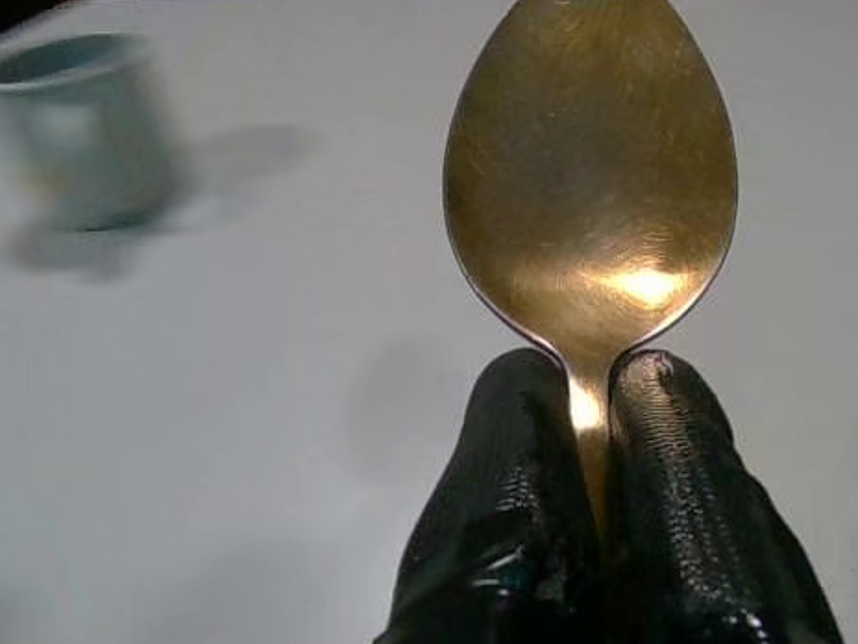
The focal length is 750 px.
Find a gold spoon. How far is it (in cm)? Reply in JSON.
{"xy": [590, 189], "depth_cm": 11.4}
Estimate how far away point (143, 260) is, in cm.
35.7
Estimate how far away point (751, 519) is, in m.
0.07
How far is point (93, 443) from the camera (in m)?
0.26
